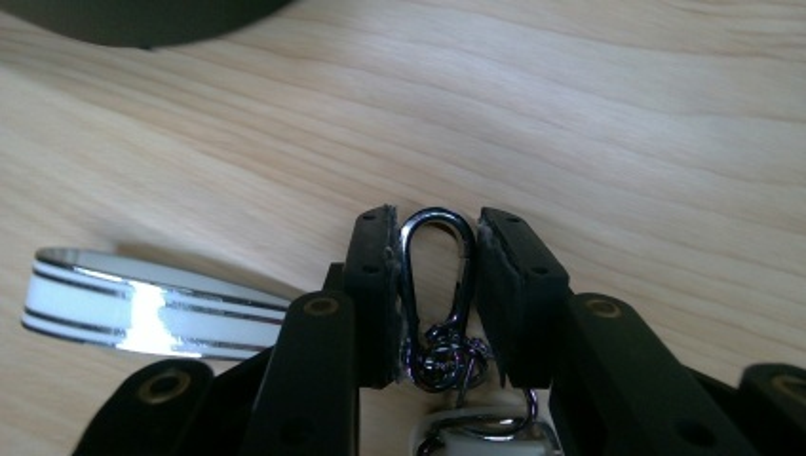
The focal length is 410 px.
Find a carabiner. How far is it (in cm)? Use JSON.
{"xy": [445, 365], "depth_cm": 9.0}
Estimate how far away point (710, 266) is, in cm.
10.9
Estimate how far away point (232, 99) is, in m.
0.110
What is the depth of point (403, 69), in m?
0.109
